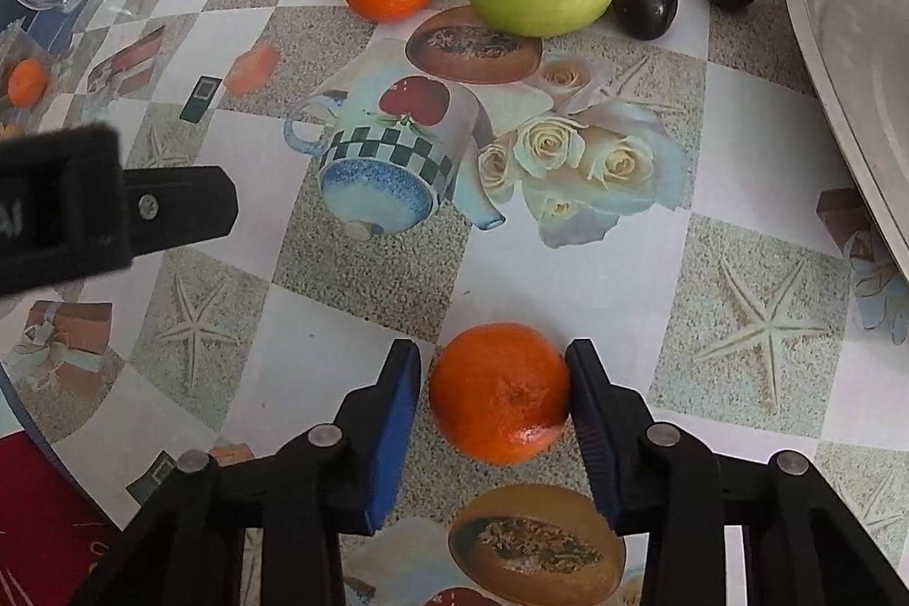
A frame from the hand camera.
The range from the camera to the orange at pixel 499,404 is four inches.
